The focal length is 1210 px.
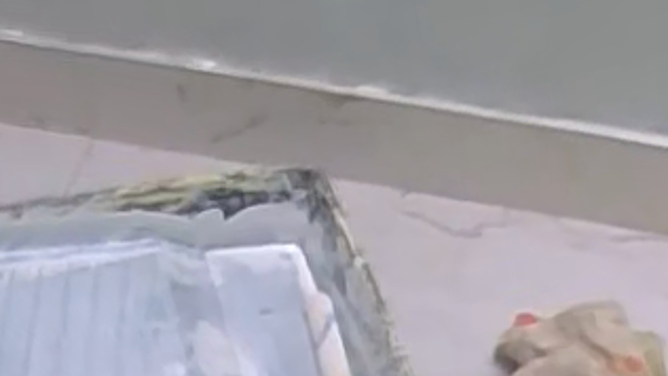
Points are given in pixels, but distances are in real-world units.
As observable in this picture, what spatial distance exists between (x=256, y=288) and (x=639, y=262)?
0.30 metres

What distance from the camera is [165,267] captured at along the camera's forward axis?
0.88m

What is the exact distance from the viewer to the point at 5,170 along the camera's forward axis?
3.278ft

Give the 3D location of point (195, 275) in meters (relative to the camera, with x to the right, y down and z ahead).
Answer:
(-0.102, 0.065, 0.891)

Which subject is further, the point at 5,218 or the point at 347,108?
the point at 347,108

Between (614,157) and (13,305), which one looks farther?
(614,157)

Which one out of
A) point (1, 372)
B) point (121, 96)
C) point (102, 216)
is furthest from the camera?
point (121, 96)

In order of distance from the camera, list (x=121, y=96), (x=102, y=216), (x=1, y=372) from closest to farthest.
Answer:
(x=1, y=372) → (x=102, y=216) → (x=121, y=96)

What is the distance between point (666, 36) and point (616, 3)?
5.9 cm

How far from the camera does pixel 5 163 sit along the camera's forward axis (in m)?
1.00

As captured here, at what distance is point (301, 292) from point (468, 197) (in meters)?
0.18

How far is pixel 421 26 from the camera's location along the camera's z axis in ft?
2.66

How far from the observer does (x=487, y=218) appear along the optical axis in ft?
3.23

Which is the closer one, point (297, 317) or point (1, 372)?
point (1, 372)

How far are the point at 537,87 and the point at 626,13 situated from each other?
113 mm

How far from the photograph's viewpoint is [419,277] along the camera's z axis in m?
0.96

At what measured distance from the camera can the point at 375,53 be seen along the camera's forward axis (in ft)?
2.84

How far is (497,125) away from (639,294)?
169mm

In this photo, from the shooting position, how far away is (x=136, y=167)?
1.02m

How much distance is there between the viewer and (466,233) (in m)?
0.98

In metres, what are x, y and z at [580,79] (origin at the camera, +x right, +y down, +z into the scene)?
(0.176, -0.078, 0.873)

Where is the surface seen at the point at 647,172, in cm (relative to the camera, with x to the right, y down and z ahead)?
(24.3, -1.2, 94.6)

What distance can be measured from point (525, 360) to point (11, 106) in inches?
18.75
